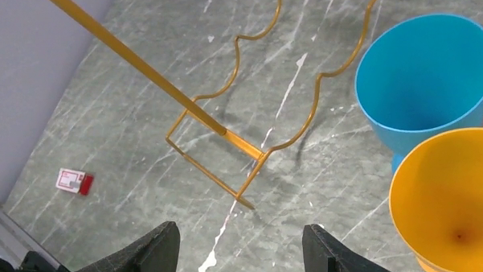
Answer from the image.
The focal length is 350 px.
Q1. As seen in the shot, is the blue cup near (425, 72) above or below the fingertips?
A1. Above

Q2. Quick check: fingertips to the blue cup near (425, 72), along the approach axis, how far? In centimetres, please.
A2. Around 15.6 centimetres

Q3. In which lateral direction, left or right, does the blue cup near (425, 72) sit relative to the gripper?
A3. Right

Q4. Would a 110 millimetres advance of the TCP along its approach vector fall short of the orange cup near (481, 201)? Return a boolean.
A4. False

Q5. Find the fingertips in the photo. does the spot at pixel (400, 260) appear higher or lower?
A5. Lower

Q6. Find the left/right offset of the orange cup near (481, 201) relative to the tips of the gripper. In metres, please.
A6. 0.167 metres to the right

